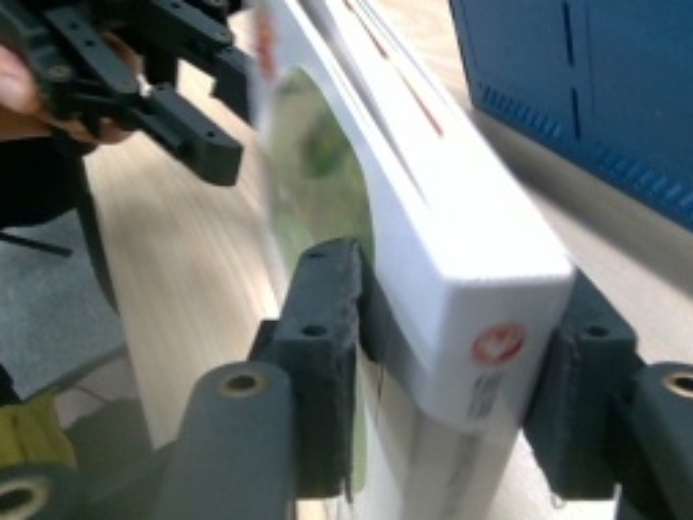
Note to self: check how much farther the spot at pixel (108, 239) is from the camera than the spot at pixel (502, 370).
A. 26.9 cm B. 82.1 cm C. 47.0 cm
A
Between the spot at pixel (321, 373) and the spot at pixel (72, 381), which is nearer the lens?
A. the spot at pixel (72, 381) B. the spot at pixel (321, 373)
B
Distance of the spot at pixel (502, 370) relative to the spot at pixel (231, 190)?
A. 58.1 cm B. 28.1 cm C. 119.9 cm
B
